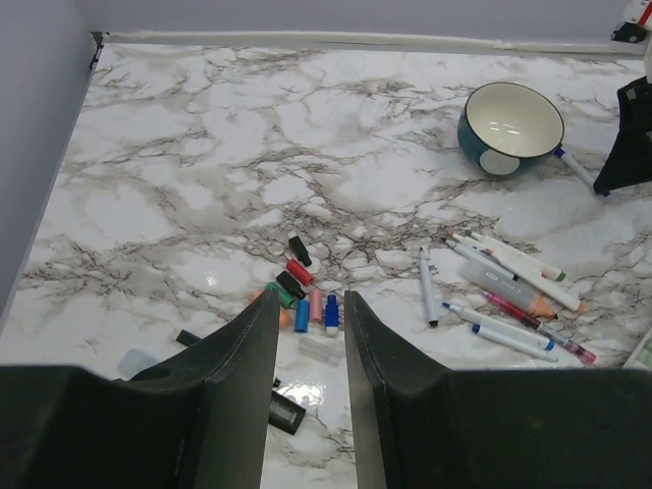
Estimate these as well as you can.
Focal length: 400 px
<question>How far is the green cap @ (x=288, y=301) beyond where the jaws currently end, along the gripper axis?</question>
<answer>5.1 in</answer>
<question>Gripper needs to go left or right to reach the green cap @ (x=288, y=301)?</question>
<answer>left</answer>
